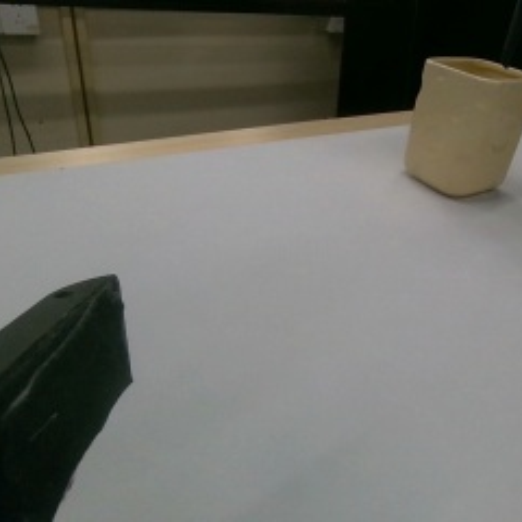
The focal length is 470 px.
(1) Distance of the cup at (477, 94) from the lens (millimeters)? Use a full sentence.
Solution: From the lens, the cup at (477, 94) is about 387 mm away.
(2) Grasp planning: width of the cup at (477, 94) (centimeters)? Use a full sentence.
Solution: The cup at (477, 94) measures 9.6 cm across.
